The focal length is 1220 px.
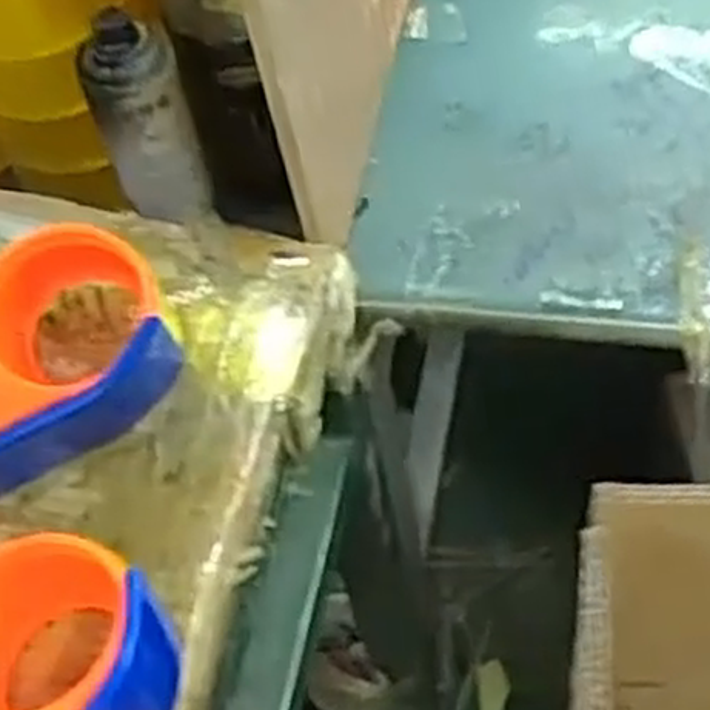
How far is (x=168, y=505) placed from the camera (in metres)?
0.56

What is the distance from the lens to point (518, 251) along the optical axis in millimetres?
728

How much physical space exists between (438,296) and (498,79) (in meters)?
0.18

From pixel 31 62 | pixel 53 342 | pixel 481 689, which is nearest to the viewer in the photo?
pixel 53 342

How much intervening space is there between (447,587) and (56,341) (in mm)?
874

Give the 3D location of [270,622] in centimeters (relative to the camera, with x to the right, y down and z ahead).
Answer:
(-4.7, 15.0, 69.1)

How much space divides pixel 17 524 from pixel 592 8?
1.749 ft

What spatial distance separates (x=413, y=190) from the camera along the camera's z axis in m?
0.76

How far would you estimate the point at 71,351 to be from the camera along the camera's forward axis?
60.7cm

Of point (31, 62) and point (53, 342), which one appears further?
point (31, 62)

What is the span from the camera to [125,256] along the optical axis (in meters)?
0.57

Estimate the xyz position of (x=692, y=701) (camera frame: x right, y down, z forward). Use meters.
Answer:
(0.143, 0.147, 0.513)

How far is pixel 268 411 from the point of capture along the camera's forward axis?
1.919 ft

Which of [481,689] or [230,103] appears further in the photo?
[481,689]

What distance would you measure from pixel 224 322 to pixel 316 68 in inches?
6.10

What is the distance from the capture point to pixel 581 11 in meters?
0.85

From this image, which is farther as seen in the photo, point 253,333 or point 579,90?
point 579,90

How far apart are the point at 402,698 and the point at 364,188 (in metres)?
0.58

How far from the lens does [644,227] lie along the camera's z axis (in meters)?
0.73

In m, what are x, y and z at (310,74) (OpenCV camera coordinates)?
(-0.024, -0.149, 0.653)

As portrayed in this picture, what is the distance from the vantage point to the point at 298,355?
605 mm

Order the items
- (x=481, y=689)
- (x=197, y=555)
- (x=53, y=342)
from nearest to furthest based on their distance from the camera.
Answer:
(x=197, y=555) < (x=53, y=342) < (x=481, y=689)

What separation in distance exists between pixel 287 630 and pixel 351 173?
28.0 centimetres
